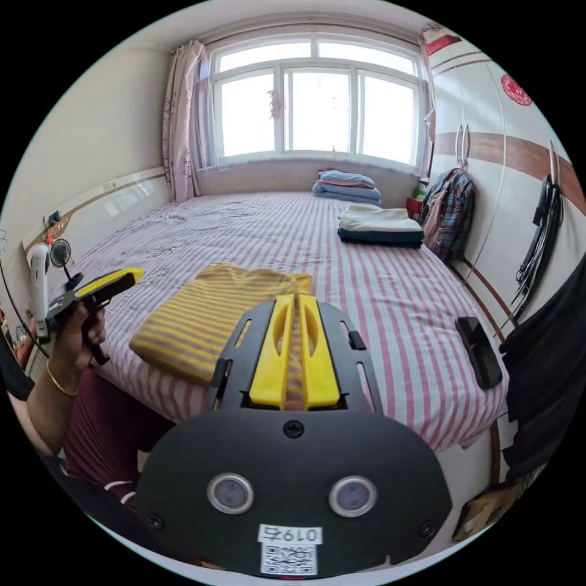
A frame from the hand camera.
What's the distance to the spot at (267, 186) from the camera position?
222.8 centimetres
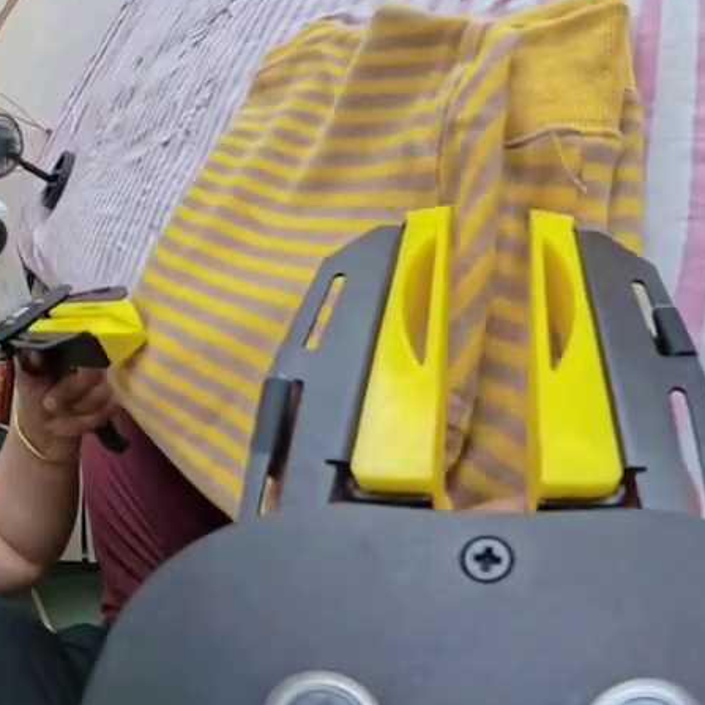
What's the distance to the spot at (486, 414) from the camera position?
20.5 centimetres
